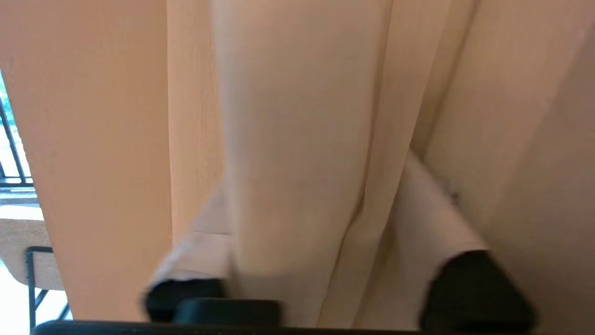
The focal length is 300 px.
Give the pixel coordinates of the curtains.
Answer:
(297,140)

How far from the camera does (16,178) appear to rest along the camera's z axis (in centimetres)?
173.3
